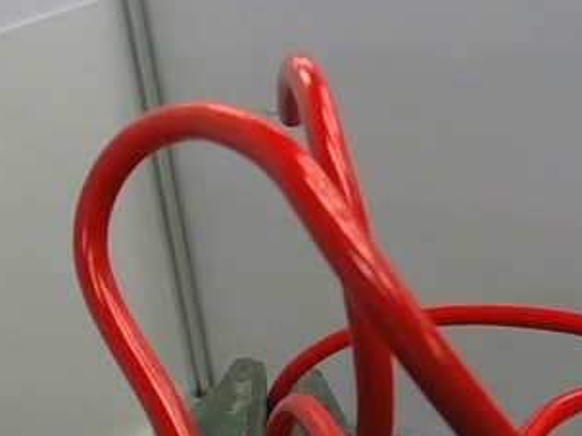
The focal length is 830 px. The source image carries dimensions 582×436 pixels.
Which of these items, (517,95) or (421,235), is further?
(421,235)

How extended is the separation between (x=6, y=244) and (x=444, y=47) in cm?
50.8

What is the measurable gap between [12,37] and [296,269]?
441 mm

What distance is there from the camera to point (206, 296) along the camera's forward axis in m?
1.17

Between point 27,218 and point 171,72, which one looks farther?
point 171,72

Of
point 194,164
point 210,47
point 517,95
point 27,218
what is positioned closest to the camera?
point 517,95

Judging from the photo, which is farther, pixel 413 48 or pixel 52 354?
pixel 52 354

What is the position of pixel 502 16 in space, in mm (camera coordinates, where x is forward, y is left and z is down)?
(831, -207, -196)

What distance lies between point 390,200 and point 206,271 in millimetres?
309

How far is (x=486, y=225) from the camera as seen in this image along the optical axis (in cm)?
93.0

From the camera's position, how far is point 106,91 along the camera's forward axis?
101.1 centimetres

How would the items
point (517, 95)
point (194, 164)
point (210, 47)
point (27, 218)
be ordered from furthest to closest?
point (194, 164)
point (210, 47)
point (27, 218)
point (517, 95)

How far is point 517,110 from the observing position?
2.824 ft

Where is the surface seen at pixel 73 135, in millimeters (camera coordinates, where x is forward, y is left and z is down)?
(969, 252, -95)

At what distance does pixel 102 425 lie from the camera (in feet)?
3.46

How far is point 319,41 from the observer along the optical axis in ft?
3.06

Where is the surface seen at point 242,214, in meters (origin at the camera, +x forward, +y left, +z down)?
(1.082, 0.063, -0.004)

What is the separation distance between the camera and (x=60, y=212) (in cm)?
95.7

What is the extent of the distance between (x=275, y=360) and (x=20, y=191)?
17.24 inches

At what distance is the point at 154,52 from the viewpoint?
104.4 cm

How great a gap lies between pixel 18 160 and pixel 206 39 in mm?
265

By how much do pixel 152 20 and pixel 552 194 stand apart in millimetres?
514

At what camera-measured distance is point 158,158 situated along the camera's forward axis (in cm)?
108.3
